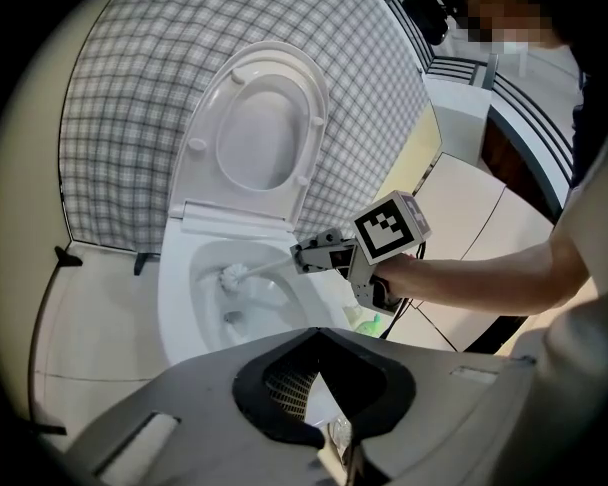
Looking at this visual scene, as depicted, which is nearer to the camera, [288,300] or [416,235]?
[416,235]

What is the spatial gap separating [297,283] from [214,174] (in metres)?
0.347

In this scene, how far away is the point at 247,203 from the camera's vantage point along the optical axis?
0.406 m

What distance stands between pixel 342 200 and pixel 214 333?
100.6cm

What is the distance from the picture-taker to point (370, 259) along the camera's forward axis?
0.164 m

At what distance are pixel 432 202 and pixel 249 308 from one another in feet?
6.750

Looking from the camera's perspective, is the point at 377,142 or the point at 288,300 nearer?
the point at 288,300

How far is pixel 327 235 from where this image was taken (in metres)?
0.249

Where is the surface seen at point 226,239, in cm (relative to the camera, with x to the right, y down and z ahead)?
(-19.4, -1.0, 35.8)

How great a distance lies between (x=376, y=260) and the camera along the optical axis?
160mm

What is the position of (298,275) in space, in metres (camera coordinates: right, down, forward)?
(-0.015, 0.087, 0.395)

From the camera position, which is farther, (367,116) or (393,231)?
(367,116)

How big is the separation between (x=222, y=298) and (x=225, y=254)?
14.4 centimetres

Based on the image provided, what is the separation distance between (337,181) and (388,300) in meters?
0.850

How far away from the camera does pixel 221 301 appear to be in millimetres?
406

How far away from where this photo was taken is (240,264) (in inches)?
16.63

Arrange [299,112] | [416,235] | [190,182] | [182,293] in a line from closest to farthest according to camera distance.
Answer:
[416,235], [182,293], [190,182], [299,112]

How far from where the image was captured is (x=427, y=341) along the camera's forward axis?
1164 millimetres

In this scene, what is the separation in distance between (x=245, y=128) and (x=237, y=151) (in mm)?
67

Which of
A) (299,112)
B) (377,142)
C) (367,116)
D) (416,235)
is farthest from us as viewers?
(377,142)

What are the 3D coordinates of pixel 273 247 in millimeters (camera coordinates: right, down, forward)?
(-87, 13, 428)

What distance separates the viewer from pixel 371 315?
3.317 feet

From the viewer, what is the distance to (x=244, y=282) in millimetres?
450
